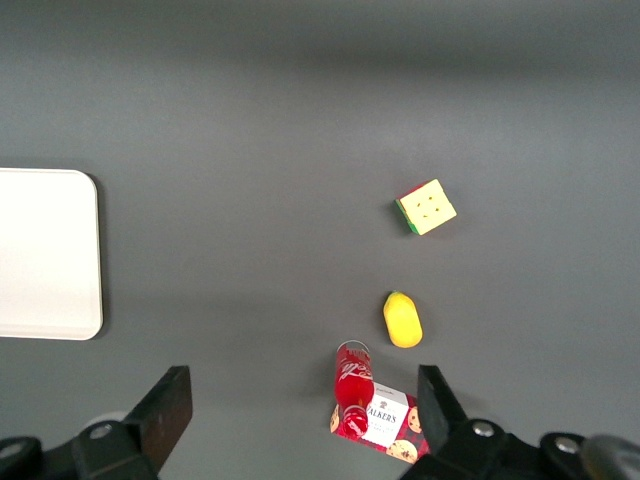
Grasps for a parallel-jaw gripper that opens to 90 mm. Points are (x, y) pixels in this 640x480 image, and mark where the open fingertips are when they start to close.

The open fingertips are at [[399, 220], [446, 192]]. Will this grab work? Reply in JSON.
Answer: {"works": true}

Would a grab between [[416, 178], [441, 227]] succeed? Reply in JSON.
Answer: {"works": true}

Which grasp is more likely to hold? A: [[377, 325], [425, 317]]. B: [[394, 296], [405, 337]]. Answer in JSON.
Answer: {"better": "A", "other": "too_narrow"}

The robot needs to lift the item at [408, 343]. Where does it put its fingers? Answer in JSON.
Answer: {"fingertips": [[378, 322], [421, 311]]}

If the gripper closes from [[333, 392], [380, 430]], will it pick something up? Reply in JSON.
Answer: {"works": true}

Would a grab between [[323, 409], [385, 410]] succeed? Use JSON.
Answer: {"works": true}

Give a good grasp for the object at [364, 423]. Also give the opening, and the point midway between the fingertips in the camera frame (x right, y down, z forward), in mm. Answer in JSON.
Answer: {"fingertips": [[333, 409], [375, 406]], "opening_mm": 49, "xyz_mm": [34, 195, 447]}

